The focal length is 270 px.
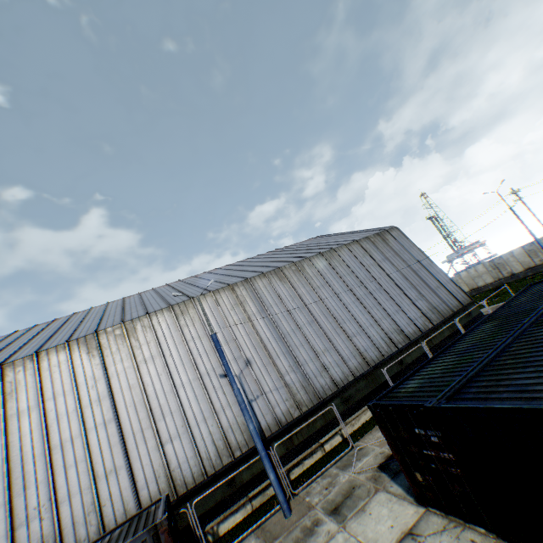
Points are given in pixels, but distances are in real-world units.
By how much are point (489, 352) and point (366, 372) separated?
34.6ft

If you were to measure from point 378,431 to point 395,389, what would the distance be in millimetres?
6260

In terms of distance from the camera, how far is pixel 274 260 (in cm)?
2538

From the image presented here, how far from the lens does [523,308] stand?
10906 millimetres

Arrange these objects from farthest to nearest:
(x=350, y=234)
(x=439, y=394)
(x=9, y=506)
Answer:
(x=350, y=234) > (x=9, y=506) > (x=439, y=394)

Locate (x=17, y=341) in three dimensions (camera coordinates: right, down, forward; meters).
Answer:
(-18.25, 5.03, 19.50)

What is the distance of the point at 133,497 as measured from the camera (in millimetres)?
12148

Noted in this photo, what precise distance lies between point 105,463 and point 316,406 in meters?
10.8

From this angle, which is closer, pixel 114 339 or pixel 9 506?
pixel 9 506

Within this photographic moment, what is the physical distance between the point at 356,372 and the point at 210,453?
32.5 feet

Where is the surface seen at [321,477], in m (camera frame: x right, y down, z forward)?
(2.27, 9.25, 12.21)

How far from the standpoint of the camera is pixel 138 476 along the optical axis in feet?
41.4

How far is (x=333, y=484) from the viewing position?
11.2 m

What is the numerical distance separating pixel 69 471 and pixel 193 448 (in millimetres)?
5335

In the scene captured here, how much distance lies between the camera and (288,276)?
21.4 m

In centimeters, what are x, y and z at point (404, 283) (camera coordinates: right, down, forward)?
(1147, 106, 2345)

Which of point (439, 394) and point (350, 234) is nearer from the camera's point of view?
point (439, 394)

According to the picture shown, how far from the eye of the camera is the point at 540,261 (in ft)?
106

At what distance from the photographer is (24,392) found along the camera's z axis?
1365 cm

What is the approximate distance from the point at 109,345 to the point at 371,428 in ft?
50.4

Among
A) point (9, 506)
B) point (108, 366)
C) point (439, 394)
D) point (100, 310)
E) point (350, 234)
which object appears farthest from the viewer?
point (350, 234)

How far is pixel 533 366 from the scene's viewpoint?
633 centimetres

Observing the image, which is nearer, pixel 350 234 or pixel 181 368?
pixel 181 368
